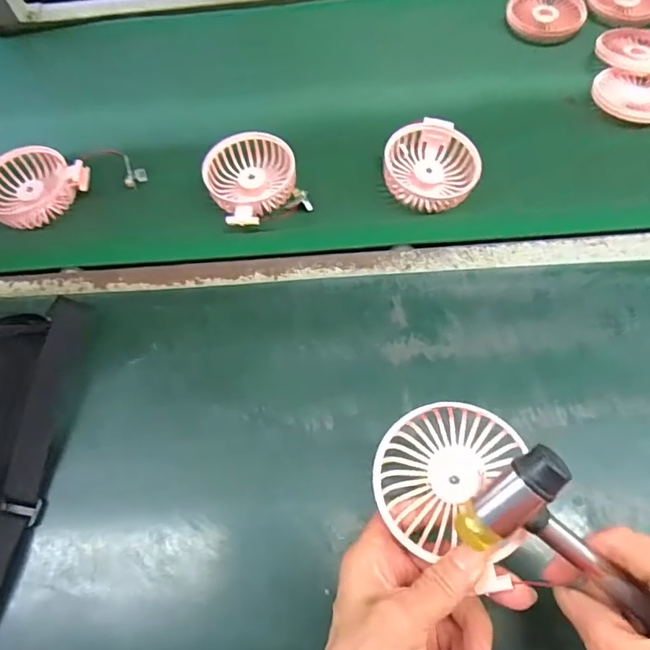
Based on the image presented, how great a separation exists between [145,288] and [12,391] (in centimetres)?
13.5

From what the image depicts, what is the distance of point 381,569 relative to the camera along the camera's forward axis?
27.1 cm

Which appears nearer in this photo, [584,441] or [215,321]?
[584,441]

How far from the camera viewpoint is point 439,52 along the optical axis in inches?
25.83

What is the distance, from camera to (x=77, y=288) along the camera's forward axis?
46.4 cm

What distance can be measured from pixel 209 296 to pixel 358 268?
0.449ft

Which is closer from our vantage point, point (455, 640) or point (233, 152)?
point (455, 640)

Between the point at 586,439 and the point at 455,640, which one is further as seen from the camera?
the point at 586,439

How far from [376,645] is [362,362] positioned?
0.716 feet

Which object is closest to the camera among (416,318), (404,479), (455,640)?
(455,640)

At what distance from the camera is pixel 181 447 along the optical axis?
394mm

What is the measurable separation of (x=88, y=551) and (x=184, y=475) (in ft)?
0.273

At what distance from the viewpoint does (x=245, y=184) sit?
49.9 centimetres

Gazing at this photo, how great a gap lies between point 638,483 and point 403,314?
211 millimetres

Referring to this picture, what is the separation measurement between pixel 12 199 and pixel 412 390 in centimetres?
43.9

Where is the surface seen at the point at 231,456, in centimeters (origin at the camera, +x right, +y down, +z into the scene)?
(-7.2, 10.1, 38.7)

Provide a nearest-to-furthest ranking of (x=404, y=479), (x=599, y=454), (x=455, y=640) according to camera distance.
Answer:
1. (x=455, y=640)
2. (x=404, y=479)
3. (x=599, y=454)

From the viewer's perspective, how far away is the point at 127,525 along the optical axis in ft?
1.218

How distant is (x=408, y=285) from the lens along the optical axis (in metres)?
0.440

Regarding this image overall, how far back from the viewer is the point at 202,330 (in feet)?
1.428

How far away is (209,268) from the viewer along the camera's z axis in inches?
18.69

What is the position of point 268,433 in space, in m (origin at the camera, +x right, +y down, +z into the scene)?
(-0.044, 0.085, 0.393)

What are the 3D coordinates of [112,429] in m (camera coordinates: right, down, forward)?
(-0.168, 0.083, 0.399)
